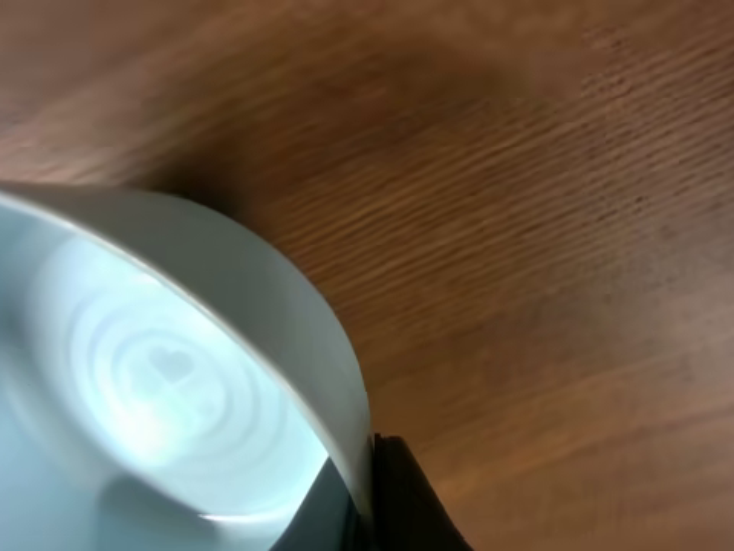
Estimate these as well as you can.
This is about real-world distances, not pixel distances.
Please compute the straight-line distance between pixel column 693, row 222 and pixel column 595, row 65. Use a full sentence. A straight line from pixel column 693, row 222 to pixel column 595, row 65 would be 46 mm long.
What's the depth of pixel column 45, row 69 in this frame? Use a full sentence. Pixel column 45, row 69 appears at a camera distance of 123 mm.
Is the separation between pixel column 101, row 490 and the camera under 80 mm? Nope.
